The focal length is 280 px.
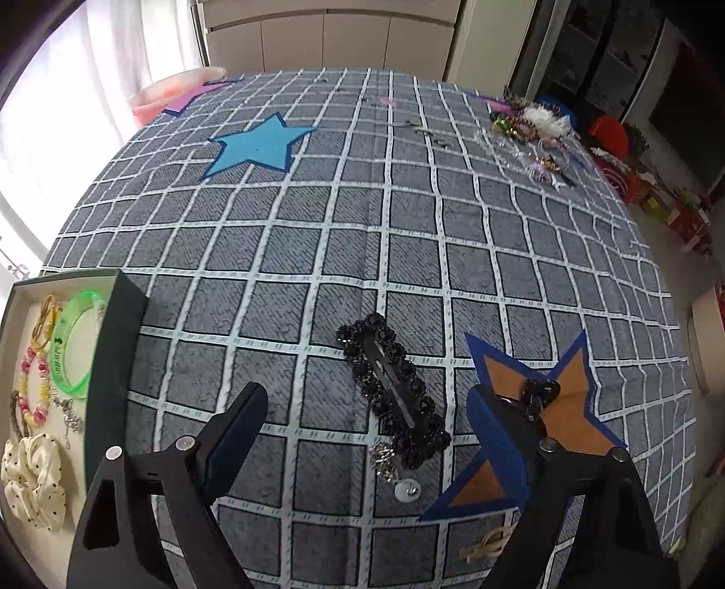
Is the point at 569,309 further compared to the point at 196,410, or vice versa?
the point at 569,309

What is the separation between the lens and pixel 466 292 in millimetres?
167

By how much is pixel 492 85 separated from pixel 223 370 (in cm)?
146.8

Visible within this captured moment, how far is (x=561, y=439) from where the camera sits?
0.128 metres

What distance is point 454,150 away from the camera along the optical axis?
0.243 meters

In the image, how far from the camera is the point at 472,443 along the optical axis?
5.04 inches

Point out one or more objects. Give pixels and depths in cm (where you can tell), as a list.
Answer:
- dark tray (116, 363)
- green bangle (73, 345)
- pink tub (168, 95)
- dotted scrunchie (32, 480)
- black beaded hair clip (393, 390): 13.2 cm
- small silver charm (407, 490): 11.5 cm

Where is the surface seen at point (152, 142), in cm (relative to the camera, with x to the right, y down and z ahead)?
(-28.3, -22.3, 23.8)

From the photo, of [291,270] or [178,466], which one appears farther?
[291,270]

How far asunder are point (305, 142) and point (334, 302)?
0.574 feet

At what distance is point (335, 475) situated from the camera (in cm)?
11.7

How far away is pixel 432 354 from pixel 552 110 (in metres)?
0.433

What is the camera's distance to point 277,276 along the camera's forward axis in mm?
162

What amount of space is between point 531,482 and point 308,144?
283 millimetres

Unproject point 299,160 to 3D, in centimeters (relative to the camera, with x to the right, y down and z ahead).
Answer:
(-5.7, -13.0, 21.4)

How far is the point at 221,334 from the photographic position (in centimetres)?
14.2

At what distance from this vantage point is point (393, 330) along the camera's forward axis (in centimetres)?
14.5

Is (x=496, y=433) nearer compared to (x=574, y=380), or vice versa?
(x=496, y=433)
